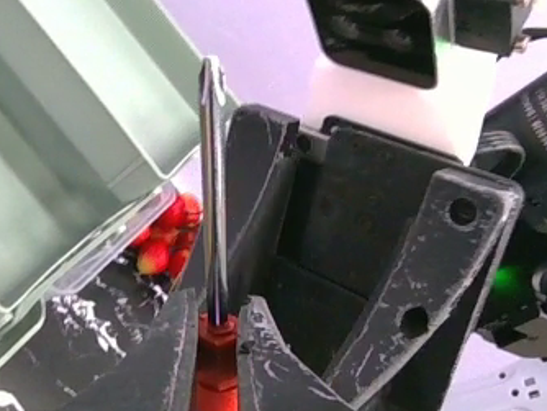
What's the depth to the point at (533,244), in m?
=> 0.294 m
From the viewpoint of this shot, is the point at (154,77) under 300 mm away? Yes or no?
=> No
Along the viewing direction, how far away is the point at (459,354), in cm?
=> 19.4 cm
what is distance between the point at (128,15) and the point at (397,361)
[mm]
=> 482 mm
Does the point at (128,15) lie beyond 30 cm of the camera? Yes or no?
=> Yes
